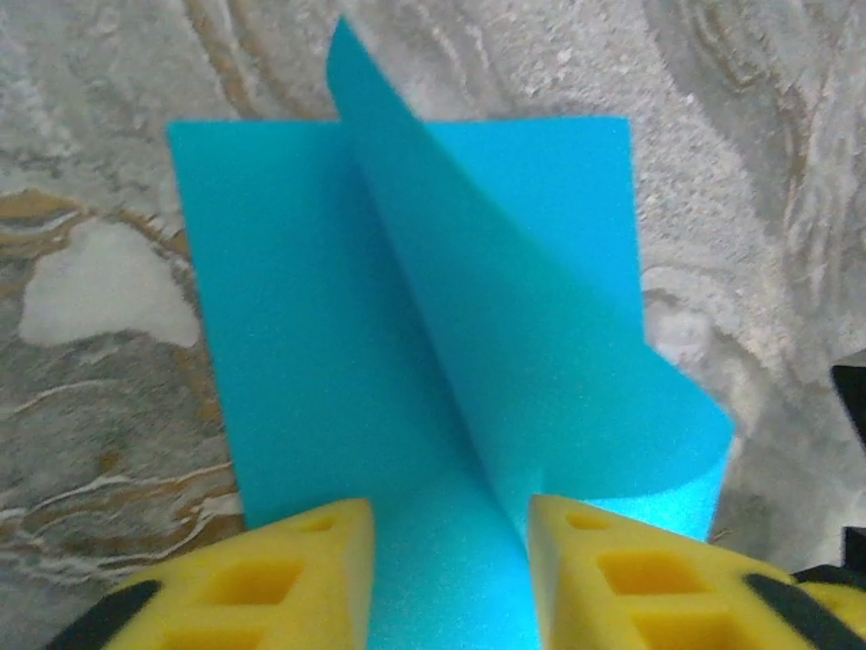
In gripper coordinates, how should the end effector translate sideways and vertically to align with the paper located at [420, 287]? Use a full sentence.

The alignment correction needed for the paper located at [420, 287] in the gripper frame is 0.005 m left and 0.037 m up.

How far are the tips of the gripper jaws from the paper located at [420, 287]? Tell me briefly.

Straight-line range from the fingertips to the paper: 0.042 m.

